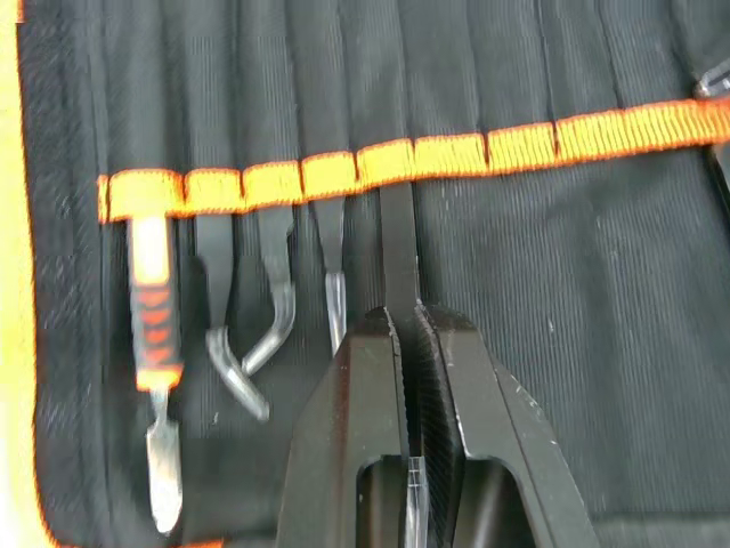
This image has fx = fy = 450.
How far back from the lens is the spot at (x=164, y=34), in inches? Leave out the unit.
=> 5
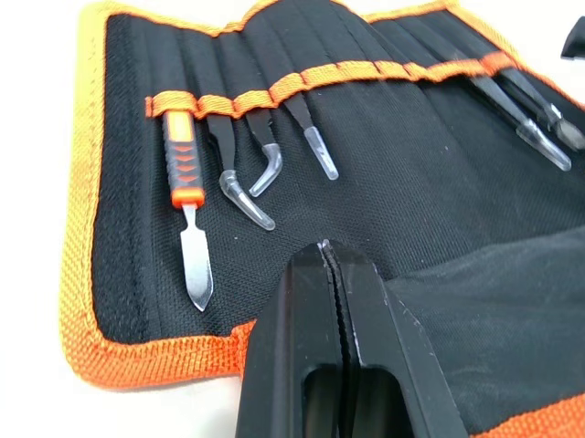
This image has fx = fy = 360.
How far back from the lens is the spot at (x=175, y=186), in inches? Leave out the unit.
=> 4
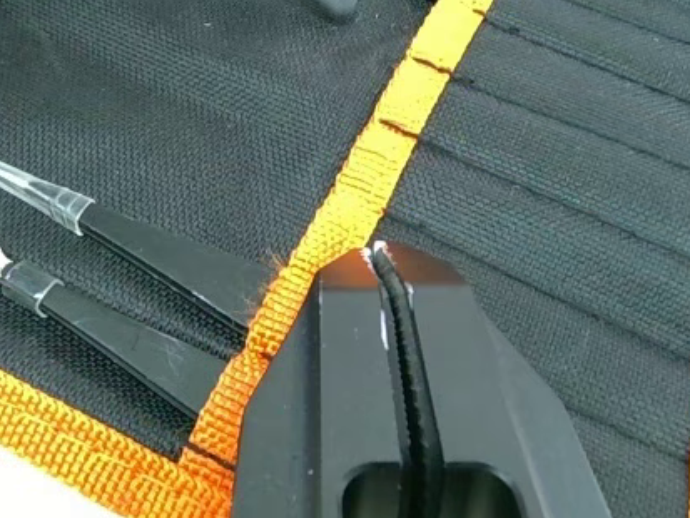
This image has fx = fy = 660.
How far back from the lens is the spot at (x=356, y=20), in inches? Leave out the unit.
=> 6
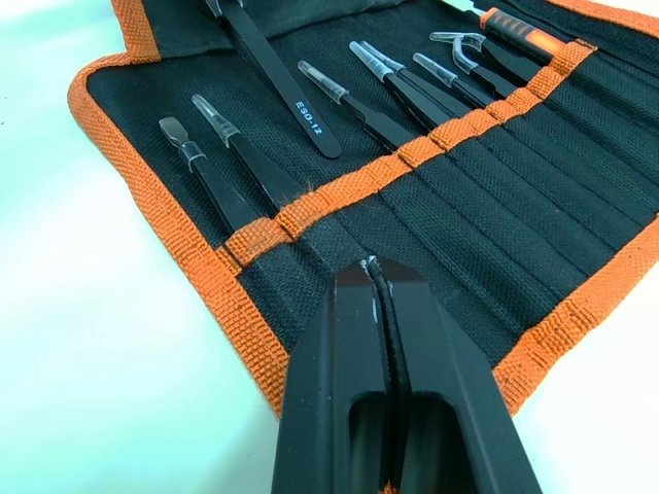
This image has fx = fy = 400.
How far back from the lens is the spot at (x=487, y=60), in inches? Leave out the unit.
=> 8
